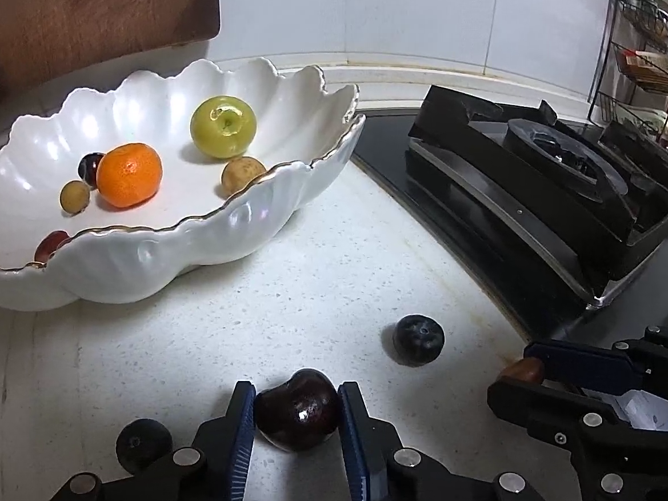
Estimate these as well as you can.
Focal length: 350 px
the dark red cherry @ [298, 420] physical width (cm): 2.9
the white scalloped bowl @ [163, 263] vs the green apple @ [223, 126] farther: green apple
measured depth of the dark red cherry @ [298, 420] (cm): 10.7
